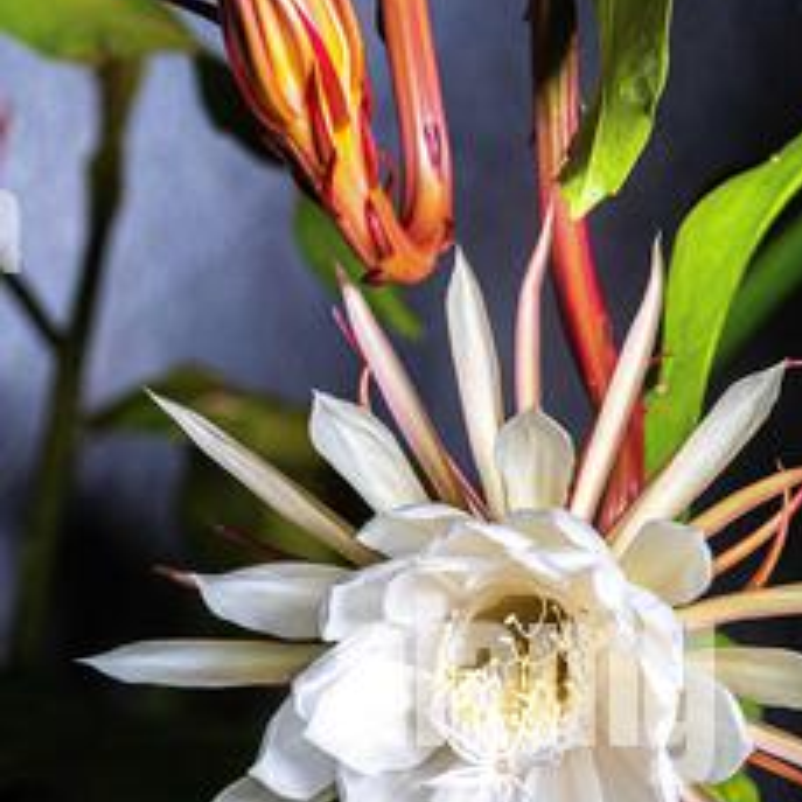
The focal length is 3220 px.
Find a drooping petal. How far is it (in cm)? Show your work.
Pixel: (621, 397)
Edge pixels: (583, 516), (660, 250)
Span in the image = √((660 - 583)² + (516 - 250)²) = 277 px
True span ≈ 5.2 cm
Depth = focal length × true span / span in the image = 3220 × 5.2 / 277 = 60.4 cm
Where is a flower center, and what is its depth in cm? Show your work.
Pixel: (516, 684)
Edge pixels: (485, 765), (548, 597)
Span in the image = √((548 - 485)² + (765 - 597)²) = 179 px
True span ≈ 3.4 cm
Depth = focal length × true span / span in the image = 3220 × 3.4 / 179 = 61.2 cm
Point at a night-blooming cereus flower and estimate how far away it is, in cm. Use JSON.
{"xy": [506, 670], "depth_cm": 61.1}
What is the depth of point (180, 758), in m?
0.818
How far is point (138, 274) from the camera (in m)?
0.974
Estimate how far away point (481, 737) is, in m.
0.606
